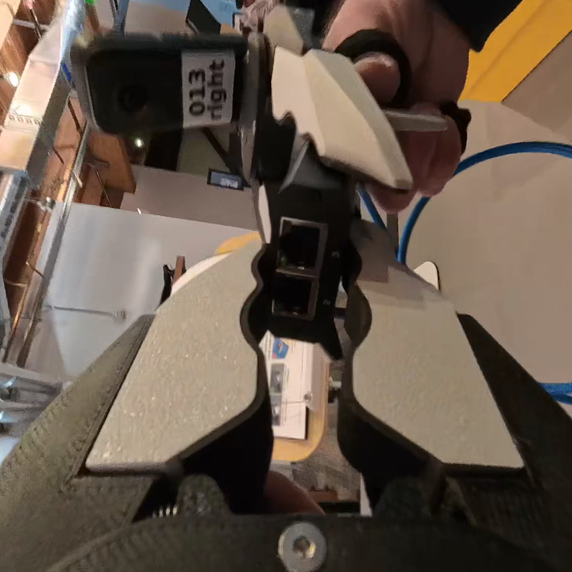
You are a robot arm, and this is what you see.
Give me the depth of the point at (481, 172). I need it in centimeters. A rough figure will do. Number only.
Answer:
47
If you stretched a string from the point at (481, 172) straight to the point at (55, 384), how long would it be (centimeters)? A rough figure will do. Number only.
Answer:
451
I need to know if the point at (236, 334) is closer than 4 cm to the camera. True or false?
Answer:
False
